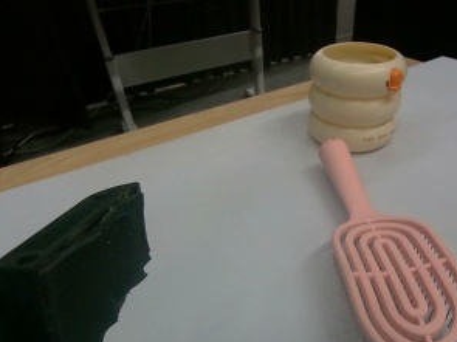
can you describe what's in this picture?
a pink hairbrush and a cream ringed cup with a little orange beak-like bit sit on a white table, with a dark jagged-edged object at the lower left and a metal frame in the dark background.
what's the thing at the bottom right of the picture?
it's a pink hairbrush with an open, looped design.
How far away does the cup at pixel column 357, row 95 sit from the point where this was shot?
34 centimeters
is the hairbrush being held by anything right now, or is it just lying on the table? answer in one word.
lying
